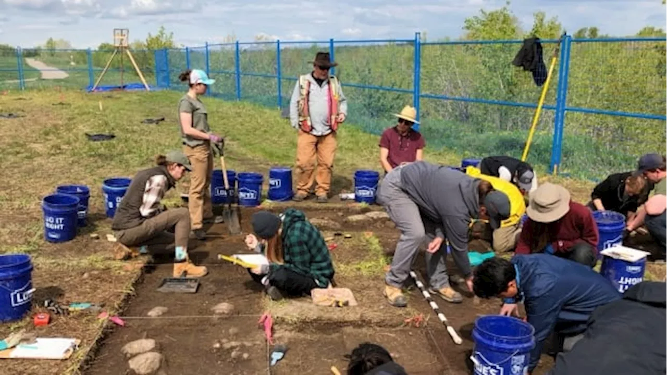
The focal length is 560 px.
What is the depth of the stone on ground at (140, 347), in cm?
394.3
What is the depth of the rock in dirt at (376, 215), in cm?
722.3
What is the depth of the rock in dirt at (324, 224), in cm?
692.6
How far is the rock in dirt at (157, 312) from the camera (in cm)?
449.6
